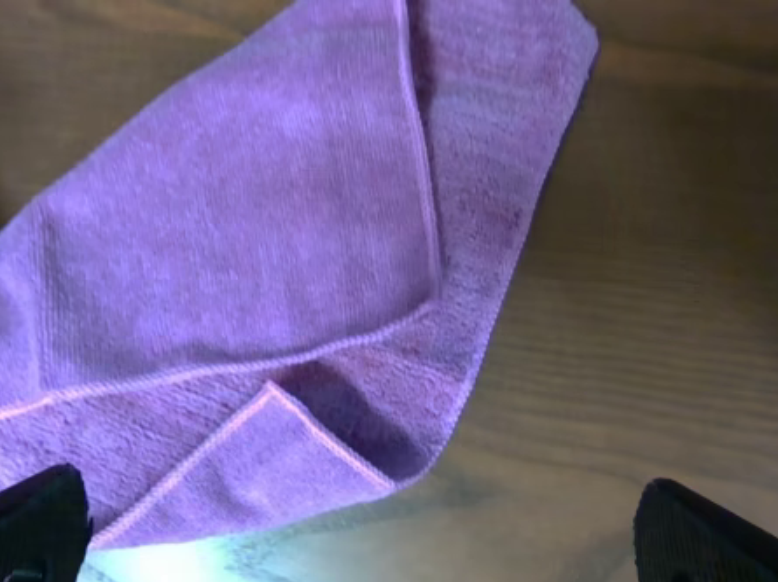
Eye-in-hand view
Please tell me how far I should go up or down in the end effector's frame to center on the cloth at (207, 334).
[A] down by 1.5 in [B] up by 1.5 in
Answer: A
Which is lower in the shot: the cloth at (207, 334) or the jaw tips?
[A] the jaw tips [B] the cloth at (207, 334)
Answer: A
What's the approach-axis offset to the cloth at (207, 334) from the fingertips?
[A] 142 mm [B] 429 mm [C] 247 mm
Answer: A
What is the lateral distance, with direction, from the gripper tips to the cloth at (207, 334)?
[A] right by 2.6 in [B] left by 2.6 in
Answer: B
